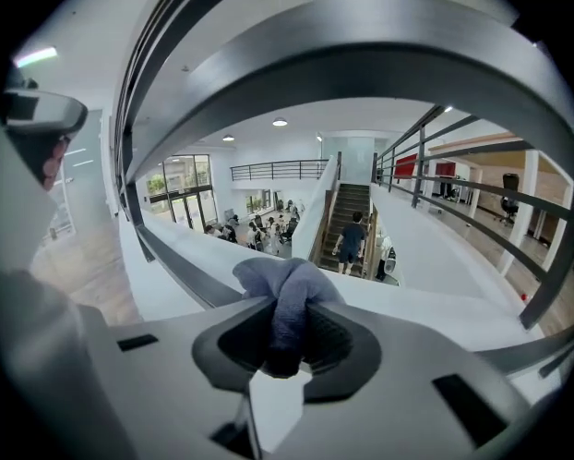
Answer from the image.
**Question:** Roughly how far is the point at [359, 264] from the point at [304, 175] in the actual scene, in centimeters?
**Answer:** 473.7 centimeters

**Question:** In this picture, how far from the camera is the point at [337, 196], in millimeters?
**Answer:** 5224 millimeters

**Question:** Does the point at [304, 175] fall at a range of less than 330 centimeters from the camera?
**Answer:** no

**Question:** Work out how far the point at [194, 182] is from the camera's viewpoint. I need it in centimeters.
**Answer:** 671.1 centimeters

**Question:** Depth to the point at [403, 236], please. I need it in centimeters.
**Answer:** 117.5 centimeters

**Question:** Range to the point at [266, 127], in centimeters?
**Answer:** 602.8 centimeters

